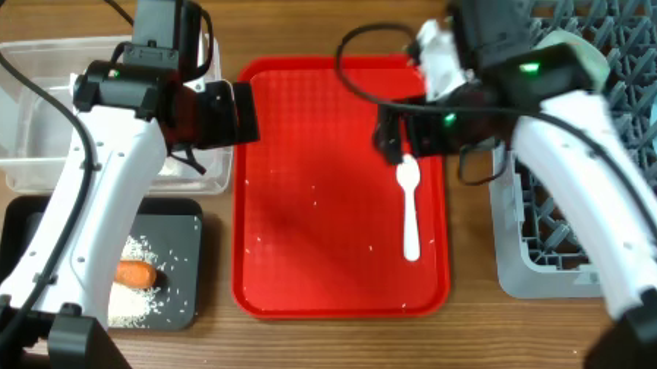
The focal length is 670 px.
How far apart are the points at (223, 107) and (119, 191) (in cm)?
25.2
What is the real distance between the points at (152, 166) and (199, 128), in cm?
15.0
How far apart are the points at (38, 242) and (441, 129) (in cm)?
40.7
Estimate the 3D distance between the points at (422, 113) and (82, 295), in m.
0.40
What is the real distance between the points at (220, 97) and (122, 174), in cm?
24.6
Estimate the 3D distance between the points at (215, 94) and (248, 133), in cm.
5.4
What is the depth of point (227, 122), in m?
0.72
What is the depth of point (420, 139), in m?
0.70
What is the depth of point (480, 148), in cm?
72.7
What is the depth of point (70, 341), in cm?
42.1
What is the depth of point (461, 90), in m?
0.67
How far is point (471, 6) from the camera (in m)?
0.59
